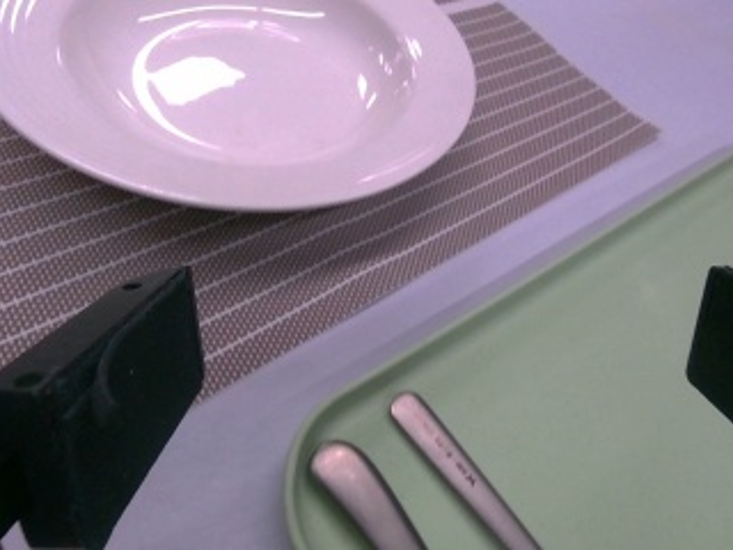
**Question:** hey which is further back, the spot at [718, 299] or the spot at [330, 191]
**Answer:** spot at [330, 191]

**Question:** I want to know how far the spot at [30, 294] is from the camera. Measure in inches. No need to be exact.
**Answer:** 7

**Question:** Estimate the distance from the camera to the spot at [113, 79]. Measure in inches. No need to be exact.
**Answer:** 9

**Question:** distance camera the spot at [262, 356]
Measure in inches. No need to be exact.
**Answer:** 7

